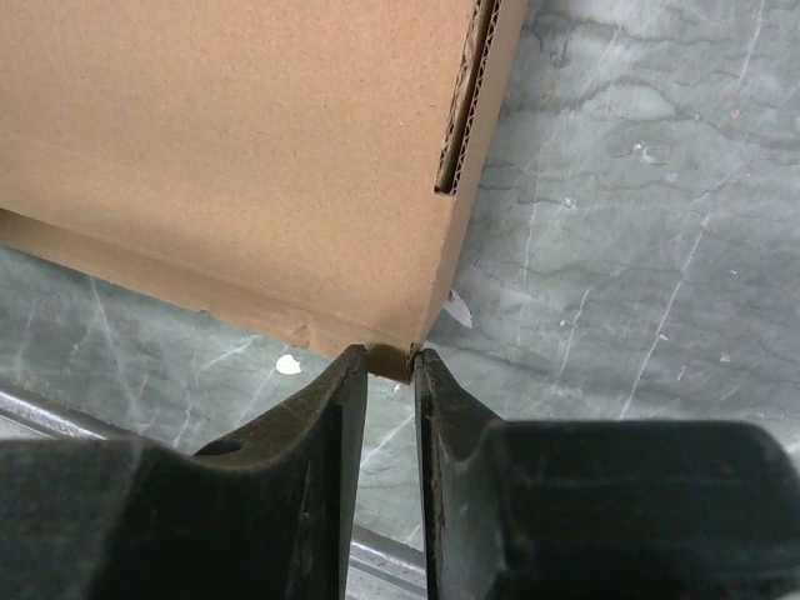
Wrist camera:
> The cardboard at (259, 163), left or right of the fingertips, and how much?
left: 3.5 cm
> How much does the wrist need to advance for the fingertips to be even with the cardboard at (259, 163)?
2.4 cm
